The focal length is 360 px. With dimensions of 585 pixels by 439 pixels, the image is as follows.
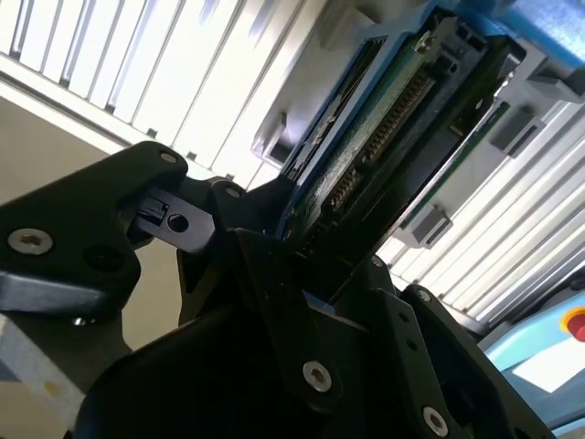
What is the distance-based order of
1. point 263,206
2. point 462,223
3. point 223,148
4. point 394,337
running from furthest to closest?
1. point 462,223
2. point 223,148
3. point 263,206
4. point 394,337

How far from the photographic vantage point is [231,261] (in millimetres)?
90

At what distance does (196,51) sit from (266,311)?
0.940ft

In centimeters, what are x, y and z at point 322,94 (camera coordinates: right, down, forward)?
(2.6, -10.4, 30.6)

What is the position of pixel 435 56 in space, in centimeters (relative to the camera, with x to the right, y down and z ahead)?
(3.7, -4.2, 9.3)

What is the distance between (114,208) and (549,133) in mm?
374

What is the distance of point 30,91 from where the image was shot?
32.5cm

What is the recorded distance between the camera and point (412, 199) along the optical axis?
0.10m

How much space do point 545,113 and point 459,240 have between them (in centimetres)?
14.3

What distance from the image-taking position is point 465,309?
1.421ft

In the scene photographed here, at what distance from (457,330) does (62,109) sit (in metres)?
0.37

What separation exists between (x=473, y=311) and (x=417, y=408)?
1.379 feet

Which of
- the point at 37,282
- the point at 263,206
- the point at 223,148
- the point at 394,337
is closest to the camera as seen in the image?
the point at 37,282

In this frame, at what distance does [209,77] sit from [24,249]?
0.28 metres

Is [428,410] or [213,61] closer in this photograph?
[428,410]

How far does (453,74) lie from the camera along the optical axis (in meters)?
0.09

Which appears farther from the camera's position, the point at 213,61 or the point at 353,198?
the point at 213,61

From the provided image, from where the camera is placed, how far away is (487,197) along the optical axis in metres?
0.36

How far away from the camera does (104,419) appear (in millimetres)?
52

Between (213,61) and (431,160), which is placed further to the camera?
(213,61)

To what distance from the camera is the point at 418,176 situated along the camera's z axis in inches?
3.95

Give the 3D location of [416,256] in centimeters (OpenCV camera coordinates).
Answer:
(13.7, 4.3, 39.6)

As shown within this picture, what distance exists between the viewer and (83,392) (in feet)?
0.19
